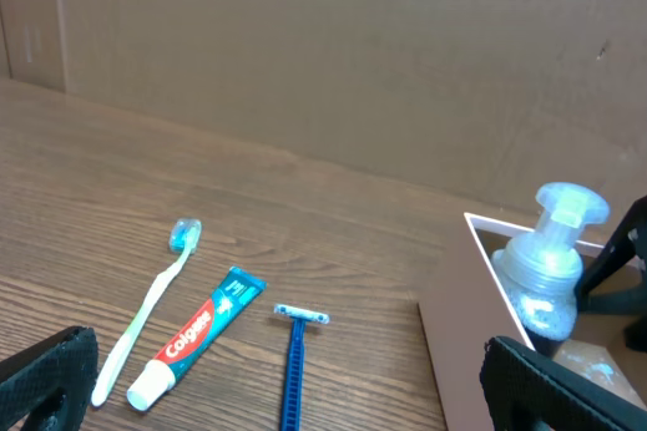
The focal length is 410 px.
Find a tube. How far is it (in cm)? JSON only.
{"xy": [241, 287], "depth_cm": 33.8}
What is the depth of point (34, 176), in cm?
42.9
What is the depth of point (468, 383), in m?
0.253
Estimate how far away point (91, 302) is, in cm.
30.3
